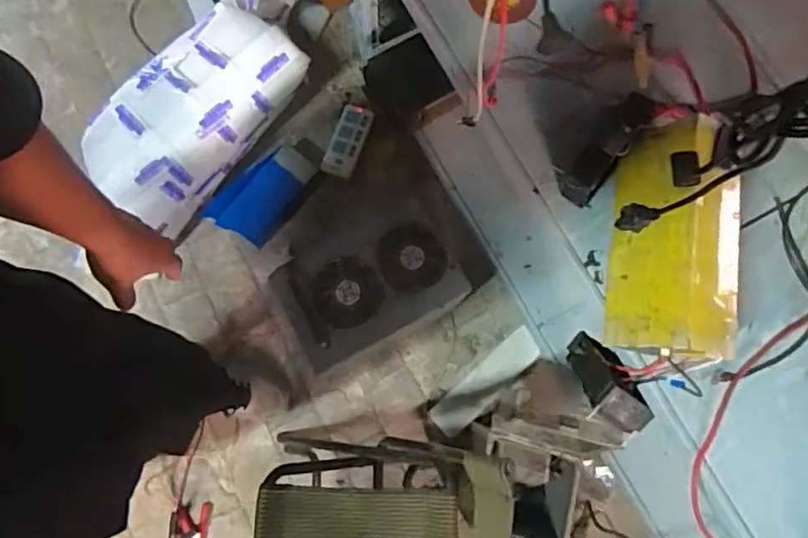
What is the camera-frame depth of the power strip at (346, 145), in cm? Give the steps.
Opposite edges: (363, 106), (333, 176)
Actual size across the view ≈ 18.6 cm
Size in pixels = √((363 - 333)² + (176 - 106)²) = 76 px
Focal length ≈ 620 px
Depth = focal length × actual size / size in pixels = 620 × 18.6 / 76 = 151.7 cm
